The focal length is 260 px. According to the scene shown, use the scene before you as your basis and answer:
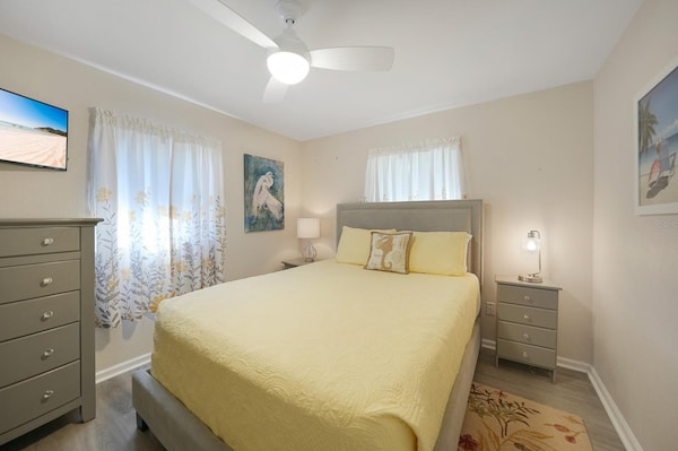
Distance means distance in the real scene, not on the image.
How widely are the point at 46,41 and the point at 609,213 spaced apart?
4.06m

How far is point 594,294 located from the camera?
211cm

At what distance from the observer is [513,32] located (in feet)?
5.34

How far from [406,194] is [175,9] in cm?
250

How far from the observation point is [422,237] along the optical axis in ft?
8.32

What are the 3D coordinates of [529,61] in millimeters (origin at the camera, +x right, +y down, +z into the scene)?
(1443, -1245, 1939)

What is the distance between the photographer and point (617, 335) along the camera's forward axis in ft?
5.54

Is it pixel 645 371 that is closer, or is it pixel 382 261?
pixel 645 371

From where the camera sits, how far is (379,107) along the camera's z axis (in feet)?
9.18

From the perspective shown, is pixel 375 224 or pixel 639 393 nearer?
pixel 639 393

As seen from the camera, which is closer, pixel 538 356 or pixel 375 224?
pixel 538 356

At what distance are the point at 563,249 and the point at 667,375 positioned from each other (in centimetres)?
128

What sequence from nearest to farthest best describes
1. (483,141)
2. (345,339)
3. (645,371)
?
(345,339) → (645,371) → (483,141)

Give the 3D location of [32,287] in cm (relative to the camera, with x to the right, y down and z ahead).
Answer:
(-174, 35, 144)

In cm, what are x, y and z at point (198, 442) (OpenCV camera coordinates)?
(-59, 90, 107)

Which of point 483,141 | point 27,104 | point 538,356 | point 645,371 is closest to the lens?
point 645,371

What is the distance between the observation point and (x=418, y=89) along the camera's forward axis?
7.86 feet

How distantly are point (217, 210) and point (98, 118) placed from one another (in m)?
1.18

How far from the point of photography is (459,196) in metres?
2.69

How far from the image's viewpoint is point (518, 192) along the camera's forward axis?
2457 mm

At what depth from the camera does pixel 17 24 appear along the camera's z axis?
155 cm

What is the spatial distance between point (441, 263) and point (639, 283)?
1163 mm

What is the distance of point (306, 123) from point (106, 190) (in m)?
2.15
